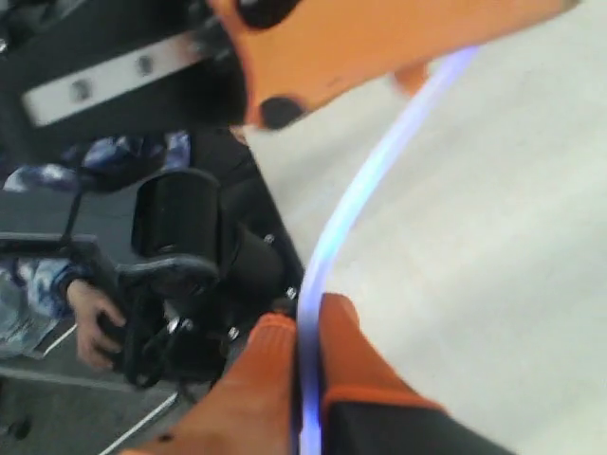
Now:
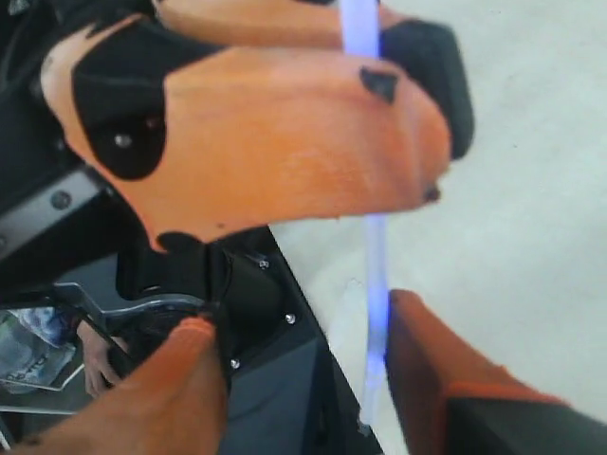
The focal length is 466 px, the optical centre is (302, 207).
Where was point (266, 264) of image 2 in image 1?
[272, 238]
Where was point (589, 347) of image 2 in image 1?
[581, 335]
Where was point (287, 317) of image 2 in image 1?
[288, 292]
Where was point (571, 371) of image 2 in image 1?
[562, 356]
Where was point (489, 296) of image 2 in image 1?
[489, 282]
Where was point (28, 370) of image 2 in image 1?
[13, 333]
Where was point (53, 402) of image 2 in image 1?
[35, 366]
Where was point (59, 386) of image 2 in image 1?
[42, 351]
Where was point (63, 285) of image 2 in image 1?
[79, 237]
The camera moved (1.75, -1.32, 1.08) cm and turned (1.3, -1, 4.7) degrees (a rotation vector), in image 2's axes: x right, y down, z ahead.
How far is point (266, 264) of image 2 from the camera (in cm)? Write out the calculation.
In image 1: (272, 238)
Lens distortion: small
Corrected for the turn = (272, 238) rotated by (-1.3, 1, -4.7) degrees = (283, 251)
Shift in x = 283 - 266 = 17 px
Pixels from centre = 283 - 302 = -19 px
Depth = (focal length · move right - pixels from centre · move ahead) / shift = (466 · 1.75 - (-19) · 1.08) / 17 = (815.5 - (-20.52)) / 17 = 836.02 / 17 = 49.2 cm
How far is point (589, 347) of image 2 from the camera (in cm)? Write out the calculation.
In image 1: (581, 335)
Lens distortion: small
Corrected for the turn = (581, 335) rotated by (-1.3, 1, -4.7) degrees = (604, 324)
Shift in y = 324 - 347 = -23 px
Pixels from centre = 324 - 207 = 117 px
Depth = (focal length · move down - pixels from centre · move ahead) / shift = (466 · (-1.32) - 117 · 1.08) / (-23) = (-615.12 - 126.36) / (-23) = -741.48 / (-23) = 32.2 cm
